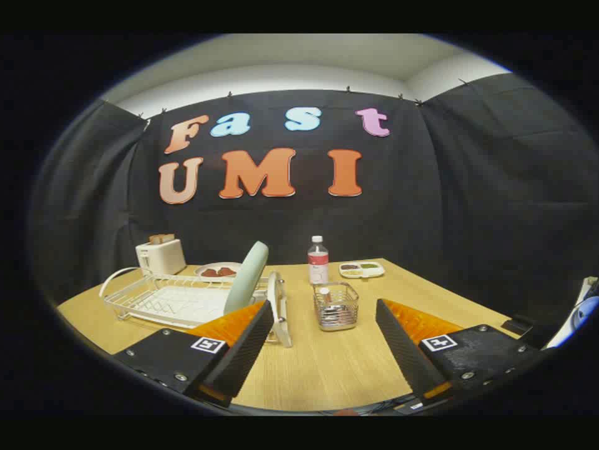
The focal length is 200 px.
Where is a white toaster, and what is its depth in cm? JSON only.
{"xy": [161, 255], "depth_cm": 54.4}
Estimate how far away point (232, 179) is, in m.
0.800
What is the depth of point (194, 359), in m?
0.057
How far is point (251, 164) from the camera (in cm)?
80.1
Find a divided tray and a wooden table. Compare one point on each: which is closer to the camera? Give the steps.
Divided tray: pixel (361, 269), depth ≈ 68.8 cm
Wooden table: pixel (319, 369), depth ≈ 23.9 cm
Compare the depths: 23.9 < 68.8
Closer to the camera: wooden table
